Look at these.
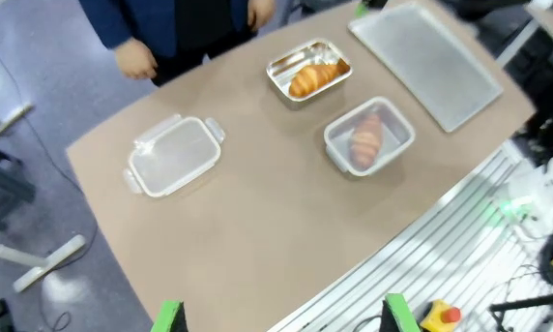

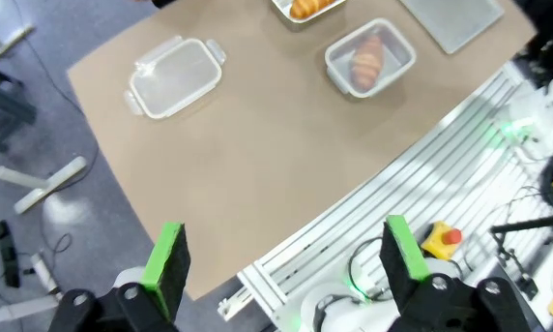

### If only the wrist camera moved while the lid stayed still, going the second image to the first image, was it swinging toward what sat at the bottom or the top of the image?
the top

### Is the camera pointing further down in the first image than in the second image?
no

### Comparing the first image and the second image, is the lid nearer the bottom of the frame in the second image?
no

